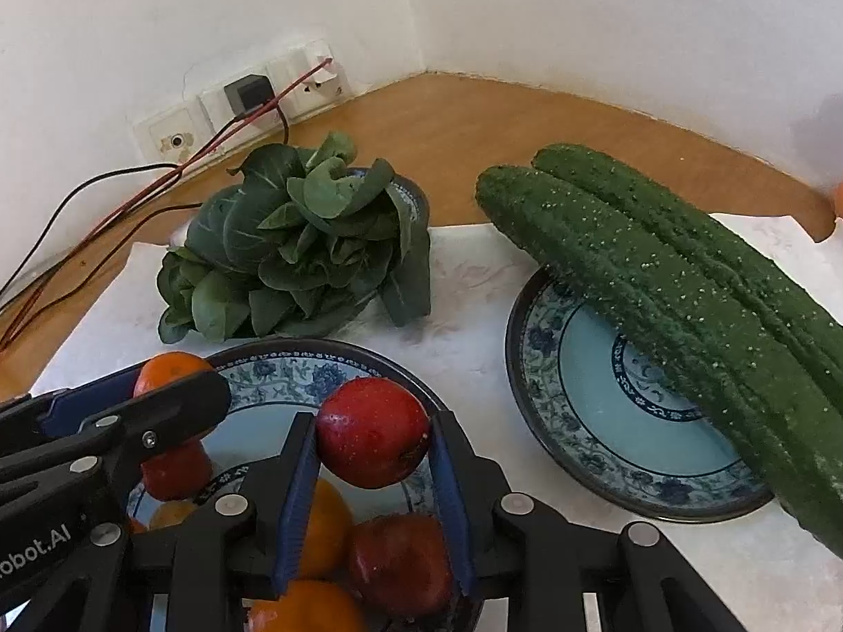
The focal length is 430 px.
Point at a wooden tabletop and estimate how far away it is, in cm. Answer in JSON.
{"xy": [515, 126], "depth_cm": 36.2}
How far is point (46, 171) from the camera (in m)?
0.368
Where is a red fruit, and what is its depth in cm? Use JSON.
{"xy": [372, 431], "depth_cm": 10.5}
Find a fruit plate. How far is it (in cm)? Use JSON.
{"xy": [265, 366], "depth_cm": 19.1}
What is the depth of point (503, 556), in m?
0.067
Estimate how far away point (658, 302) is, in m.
0.119
